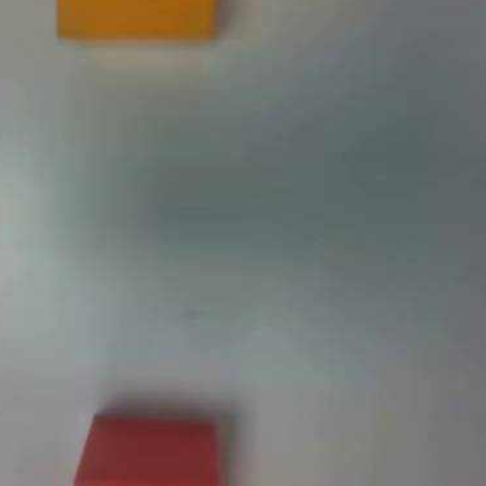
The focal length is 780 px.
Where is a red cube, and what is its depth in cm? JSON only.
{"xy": [141, 465], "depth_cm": 21.8}
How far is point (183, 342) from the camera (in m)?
0.232
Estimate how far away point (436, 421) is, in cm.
23.3
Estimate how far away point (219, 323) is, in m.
0.231
